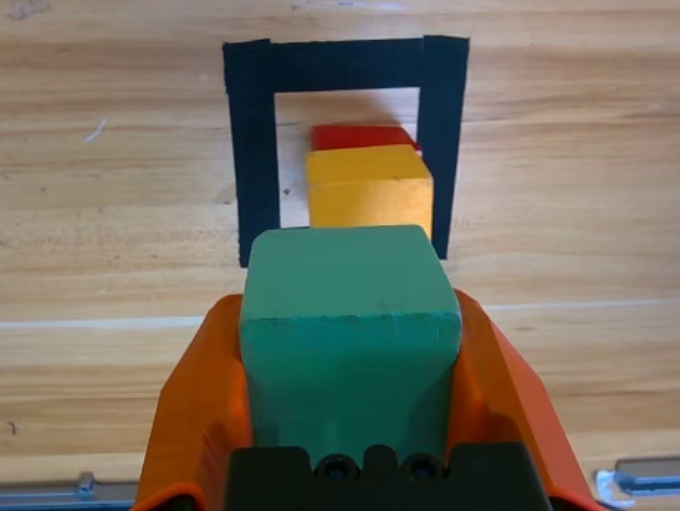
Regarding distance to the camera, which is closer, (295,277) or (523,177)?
(295,277)

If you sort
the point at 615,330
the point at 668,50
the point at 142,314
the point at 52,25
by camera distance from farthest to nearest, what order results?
the point at 615,330 → the point at 142,314 → the point at 668,50 → the point at 52,25

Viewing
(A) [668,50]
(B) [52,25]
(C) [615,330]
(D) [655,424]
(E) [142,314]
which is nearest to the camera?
(B) [52,25]

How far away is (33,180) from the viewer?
0.837ft

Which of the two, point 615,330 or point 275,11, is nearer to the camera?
point 275,11

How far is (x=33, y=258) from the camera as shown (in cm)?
27.1

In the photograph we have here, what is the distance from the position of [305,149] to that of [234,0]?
6.7 cm

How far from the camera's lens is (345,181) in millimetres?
187

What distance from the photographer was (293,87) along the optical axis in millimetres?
249

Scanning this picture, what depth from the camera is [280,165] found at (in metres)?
0.26

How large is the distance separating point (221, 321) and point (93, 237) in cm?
17.2

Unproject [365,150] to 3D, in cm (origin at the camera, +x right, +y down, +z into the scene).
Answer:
(0.9, -3.8, 21.5)

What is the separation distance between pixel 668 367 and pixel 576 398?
5.3 centimetres

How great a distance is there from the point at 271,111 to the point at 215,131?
0.03 meters

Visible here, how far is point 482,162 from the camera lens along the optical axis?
0.890ft

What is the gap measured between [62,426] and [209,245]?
0.474 feet

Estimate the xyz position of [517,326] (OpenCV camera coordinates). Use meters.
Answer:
(0.094, 0.038, 0.312)

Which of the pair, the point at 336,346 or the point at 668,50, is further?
the point at 668,50

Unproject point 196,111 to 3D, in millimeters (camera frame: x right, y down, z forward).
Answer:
(-62, -62, 249)

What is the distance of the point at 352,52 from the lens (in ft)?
0.81

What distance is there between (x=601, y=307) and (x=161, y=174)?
0.23m

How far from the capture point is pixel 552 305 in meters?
0.31

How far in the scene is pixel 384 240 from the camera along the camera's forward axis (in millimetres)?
132
